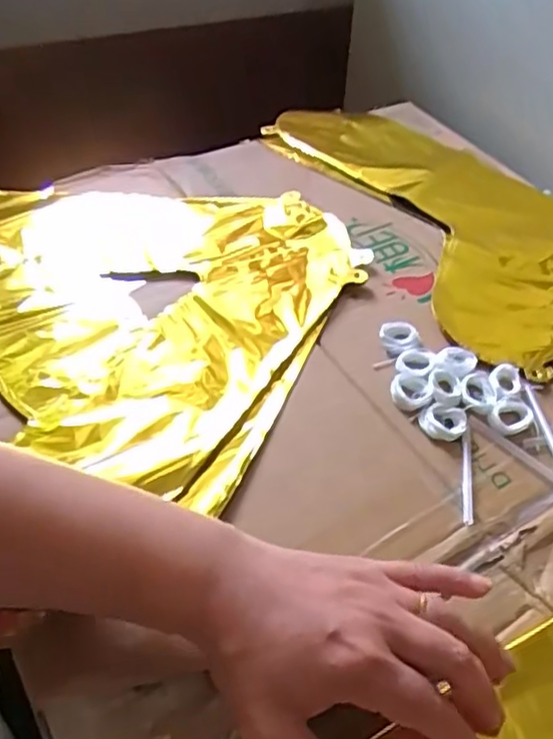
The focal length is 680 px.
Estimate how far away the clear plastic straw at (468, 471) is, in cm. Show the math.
Edges: (465, 431), (468, 526)
Real span ≈ 5.9 cm
Span in the image = √((468 − 465)² + (526 − 431)²) = 95 px
Distance = focal length × real span ÷ span in the image = 680 × 5.9 ÷ 95 = 42.2 cm
